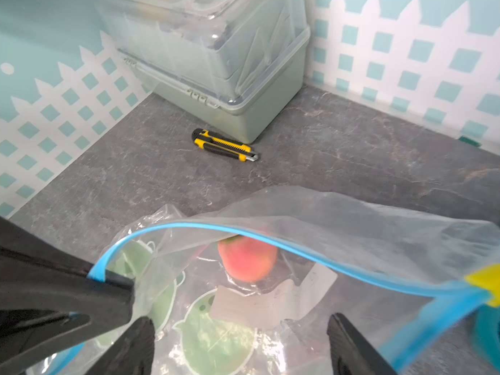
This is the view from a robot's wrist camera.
lateral and vertical fingertip move to the teal basket at (498, 348) = 20.6 cm right, 9.8 cm down
gripper advance to level with the yellow-black utility knife at (209, 141) = 44.0 cm
left or right from the gripper to the yellow-black utility knife at (209, 141) = Left
the teal basket at (498, 348) depth = 19.4 cm
